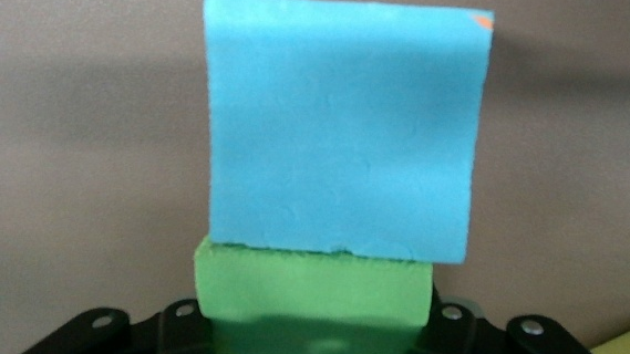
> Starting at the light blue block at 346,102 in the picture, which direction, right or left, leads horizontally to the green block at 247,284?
Left
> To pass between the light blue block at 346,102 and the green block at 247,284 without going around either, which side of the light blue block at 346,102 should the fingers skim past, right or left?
Left
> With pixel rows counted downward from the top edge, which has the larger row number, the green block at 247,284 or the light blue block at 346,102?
The green block
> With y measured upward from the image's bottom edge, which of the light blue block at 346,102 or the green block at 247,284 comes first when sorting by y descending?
The light blue block
